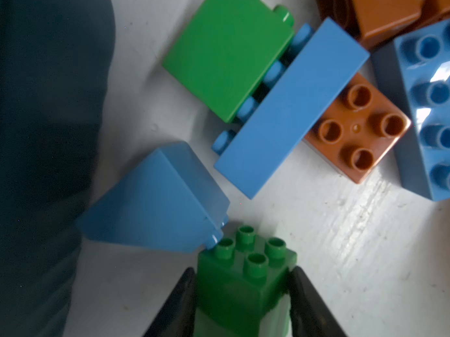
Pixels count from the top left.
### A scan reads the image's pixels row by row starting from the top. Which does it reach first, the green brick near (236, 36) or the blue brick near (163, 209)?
the green brick

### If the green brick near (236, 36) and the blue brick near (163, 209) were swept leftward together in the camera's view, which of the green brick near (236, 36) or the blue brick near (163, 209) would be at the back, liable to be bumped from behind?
the green brick

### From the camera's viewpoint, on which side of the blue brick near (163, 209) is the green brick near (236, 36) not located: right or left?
left

